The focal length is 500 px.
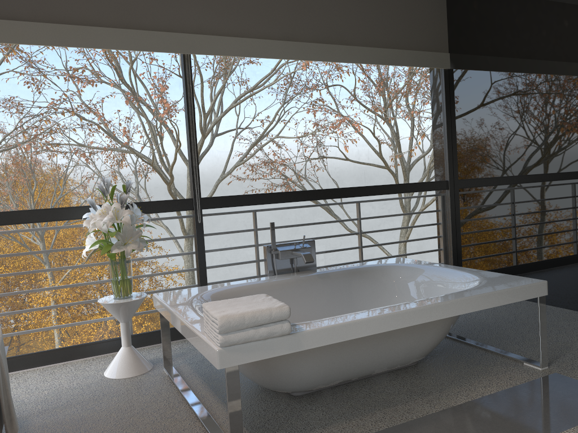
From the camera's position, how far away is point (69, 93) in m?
5.31

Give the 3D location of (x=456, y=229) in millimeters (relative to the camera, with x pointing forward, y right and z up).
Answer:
(5033, 1689, -178)

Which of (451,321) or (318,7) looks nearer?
(451,321)

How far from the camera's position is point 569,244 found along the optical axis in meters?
3.95

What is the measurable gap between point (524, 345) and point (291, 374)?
5.55 ft

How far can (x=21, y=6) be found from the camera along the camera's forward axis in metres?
3.32

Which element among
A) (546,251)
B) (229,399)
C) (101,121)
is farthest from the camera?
(101,121)

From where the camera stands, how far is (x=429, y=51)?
15.9 ft

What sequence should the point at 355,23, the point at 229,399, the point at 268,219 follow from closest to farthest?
the point at 229,399 < the point at 355,23 < the point at 268,219

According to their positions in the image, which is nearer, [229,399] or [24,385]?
[229,399]

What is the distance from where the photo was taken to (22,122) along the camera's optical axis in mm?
31764

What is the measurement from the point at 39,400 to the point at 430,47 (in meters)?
4.35

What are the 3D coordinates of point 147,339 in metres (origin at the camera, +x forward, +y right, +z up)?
(3.75, -1.06, -0.96)

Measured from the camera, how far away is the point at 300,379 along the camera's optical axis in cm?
255

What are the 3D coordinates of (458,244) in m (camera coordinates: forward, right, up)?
(5.03, 1.70, -0.33)

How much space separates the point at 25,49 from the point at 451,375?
17.2ft

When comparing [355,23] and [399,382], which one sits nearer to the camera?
[399,382]

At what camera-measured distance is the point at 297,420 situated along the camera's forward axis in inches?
95.3

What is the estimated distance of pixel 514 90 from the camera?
429 cm

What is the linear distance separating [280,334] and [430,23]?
12.7ft

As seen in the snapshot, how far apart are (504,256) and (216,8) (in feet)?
10.7

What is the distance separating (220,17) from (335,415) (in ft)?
9.90

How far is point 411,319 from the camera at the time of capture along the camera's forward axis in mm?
2415
